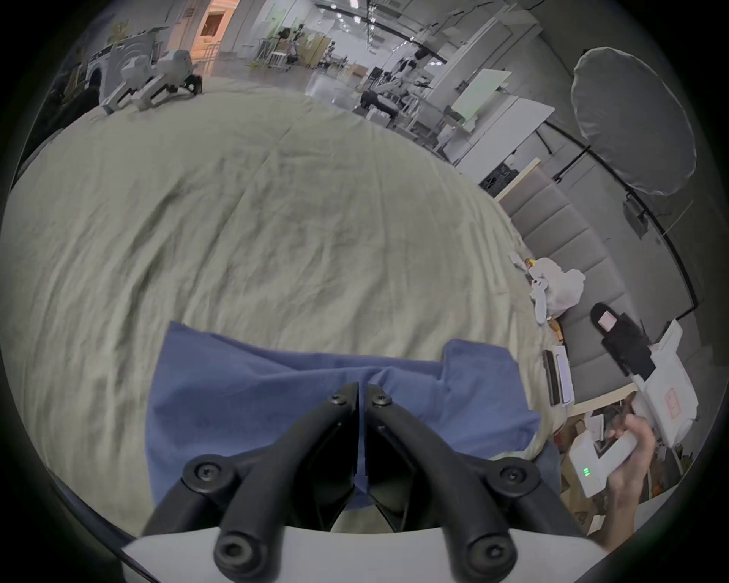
The distance between the camera and pixel [523, 211] comes out to 867 millimeters.
The distance between the camera and pixel [334, 295] comes out to 220 millimeters.
The distance between the camera and pixel [532, 339] comes out to 439 millimeters.
The distance between the camera and pixel [307, 220] comes out to 253 millimeters.
The distance between the camera and pixel [359, 136] comes out to 517 millimeters.
The distance between the camera and pixel [485, 239] comes out to 550 millimeters.
The depth at pixel [429, 110] is 3314 millimeters.
